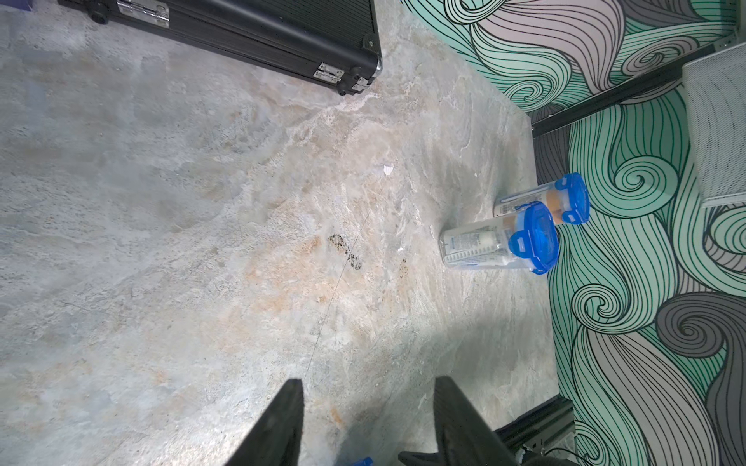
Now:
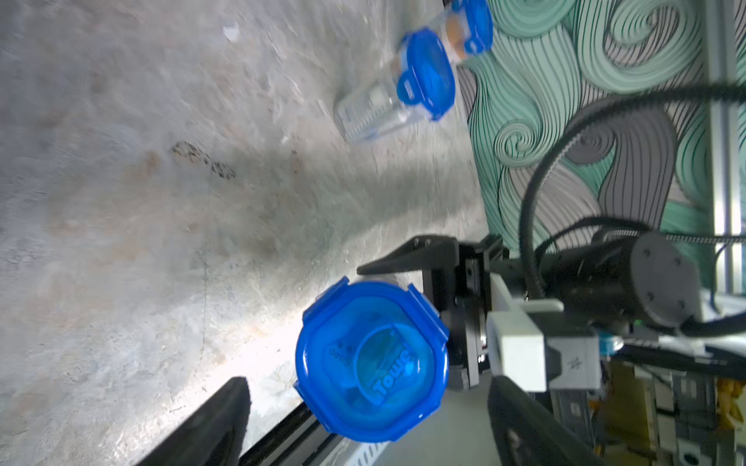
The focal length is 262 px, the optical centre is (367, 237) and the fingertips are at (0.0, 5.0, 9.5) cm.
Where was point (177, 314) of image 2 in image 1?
[287, 370]
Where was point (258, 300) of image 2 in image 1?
[344, 382]
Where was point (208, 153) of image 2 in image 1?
[349, 247]
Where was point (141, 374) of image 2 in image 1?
[245, 415]
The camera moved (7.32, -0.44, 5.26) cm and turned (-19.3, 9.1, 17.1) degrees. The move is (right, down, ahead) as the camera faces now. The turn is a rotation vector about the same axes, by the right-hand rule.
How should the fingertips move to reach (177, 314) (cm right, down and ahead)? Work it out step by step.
Match in image 1: (287, 370)
Lens distortion: small
Corrected for the turn = (287, 370) rotated by (19.3, -9.1, -17.1) degrees = (280, 298)
Shift in x = 280 - 177 = 103 px
Pixels from centre = 280 - 367 = -87 px
Depth = (focal length × move right - pixels from centre × move ahead) / shift = (262 × 7.32 - (-87) × 5.26) / 103 = (1917.84 - (-457.62)) / 103 = 2375.46 / 103 = 23.1 cm
Right of the camera ≈ -16.8 cm
Down from the camera ≈ 6.3 cm
Offset = (right, down, depth) - fingertips = (-16.8, 6.3, 23.1) - (0.0, 5.0, 9.5) = (-16.8, 1.3, 13.6) cm
Would the fingertips close on that exact spot? no
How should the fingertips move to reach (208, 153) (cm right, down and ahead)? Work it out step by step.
Match in image 1: (349, 247)
Lens distortion: small
Corrected for the turn = (349, 247) rotated by (19.3, -9.1, -17.1) degrees = (295, 169)
Shift in x = 295 - 208 = 87 px
Pixels from centre = 295 - 367 = -72 px
Depth = (focal length × move right - pixels from centre × move ahead) / shift = (262 × 7.32 - (-72) × 5.26) / 87 = (1917.84 - (-378.72)) / 87 = 2296.56 / 87 = 26.4 cm
Right of the camera ≈ -16.1 cm
Down from the camera ≈ -8.0 cm
Offset = (right, down, depth) - fingertips = (-16.1, -8.0, 26.4) - (0.0, 5.0, 9.5) = (-16.1, -13.0, 16.9) cm
Would the fingertips close on that exact spot? no
